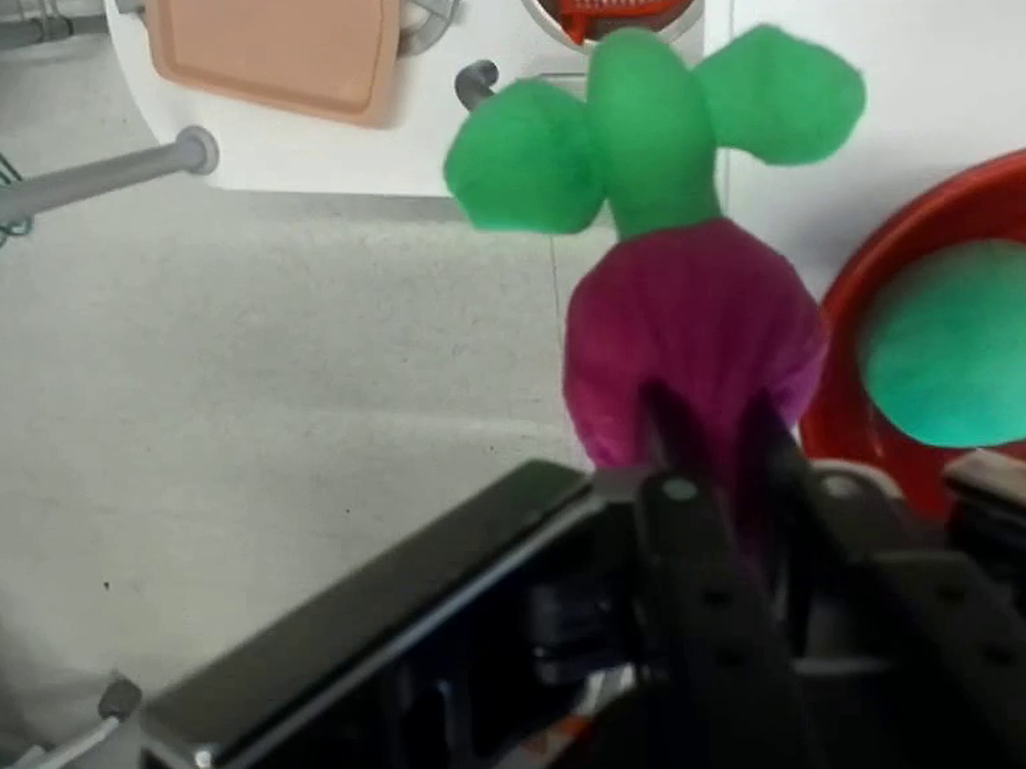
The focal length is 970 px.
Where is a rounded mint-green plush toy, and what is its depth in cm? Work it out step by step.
Position in the image: (985, 334)
Endpoints: (959, 245), (1008, 442)
Span in the image = √((1008 - 959)² + (442 - 245)²) = 203 px
Real span ≈ 6.0 cm
Depth = focal length · real span / span in the image = 970 · 6.0 / 203 = 28.7 cm
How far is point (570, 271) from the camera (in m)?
1.301
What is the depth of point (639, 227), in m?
0.180
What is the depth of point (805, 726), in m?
0.077
